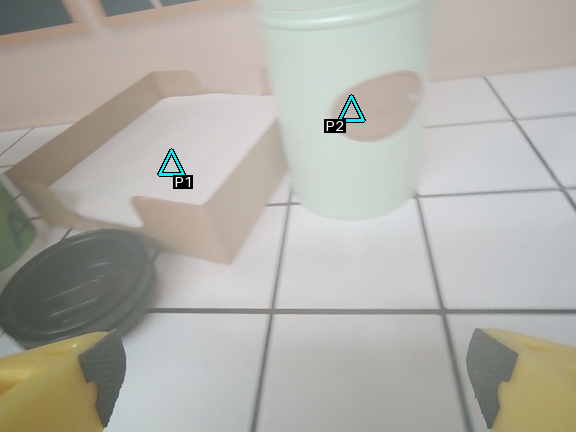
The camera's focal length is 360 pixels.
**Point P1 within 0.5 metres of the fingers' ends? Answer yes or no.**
Yes.

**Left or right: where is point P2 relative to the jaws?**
Right.

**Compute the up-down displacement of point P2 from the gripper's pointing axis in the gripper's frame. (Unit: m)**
Up: 0.038 metres.

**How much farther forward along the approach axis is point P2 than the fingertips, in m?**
Around 0.145 metres.

